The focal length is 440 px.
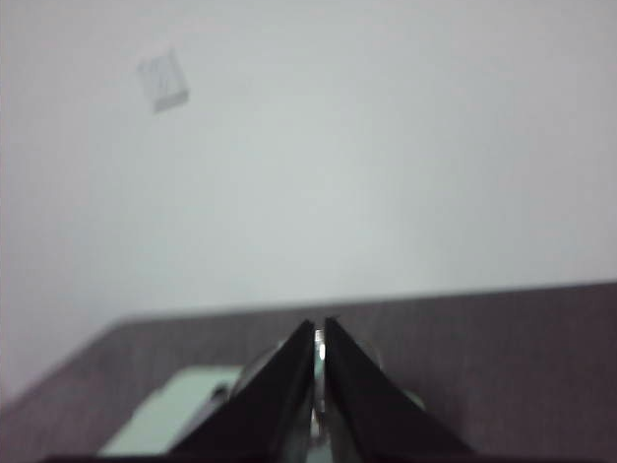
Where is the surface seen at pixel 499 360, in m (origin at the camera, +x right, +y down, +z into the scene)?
(0.258, 0.174, 0.600)

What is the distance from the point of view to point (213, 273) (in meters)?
0.973

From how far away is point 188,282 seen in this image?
1003 mm

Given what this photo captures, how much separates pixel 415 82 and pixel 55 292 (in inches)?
41.01

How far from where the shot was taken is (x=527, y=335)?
629mm

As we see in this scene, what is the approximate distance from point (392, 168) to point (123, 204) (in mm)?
595

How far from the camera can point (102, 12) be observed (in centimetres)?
83.7

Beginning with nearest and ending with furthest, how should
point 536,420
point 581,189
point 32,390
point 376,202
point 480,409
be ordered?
point 536,420
point 480,409
point 581,189
point 376,202
point 32,390

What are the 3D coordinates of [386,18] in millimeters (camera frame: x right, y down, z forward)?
(118, -323, 670)

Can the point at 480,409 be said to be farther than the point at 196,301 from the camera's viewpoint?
No

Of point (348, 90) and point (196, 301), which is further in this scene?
point (196, 301)

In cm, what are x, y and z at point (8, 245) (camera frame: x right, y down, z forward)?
(-78.6, 3.7, 118.2)

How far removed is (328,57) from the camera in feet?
2.367

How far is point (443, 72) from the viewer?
66.7 cm

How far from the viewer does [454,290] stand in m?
0.794

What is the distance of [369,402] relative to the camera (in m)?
0.079

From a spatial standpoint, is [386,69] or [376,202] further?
[376,202]

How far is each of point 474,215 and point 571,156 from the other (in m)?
0.162

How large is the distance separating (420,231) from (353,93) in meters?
0.262

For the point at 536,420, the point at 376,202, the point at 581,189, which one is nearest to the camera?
the point at 536,420

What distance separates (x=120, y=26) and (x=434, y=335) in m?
0.784

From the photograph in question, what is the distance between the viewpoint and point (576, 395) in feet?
1.671
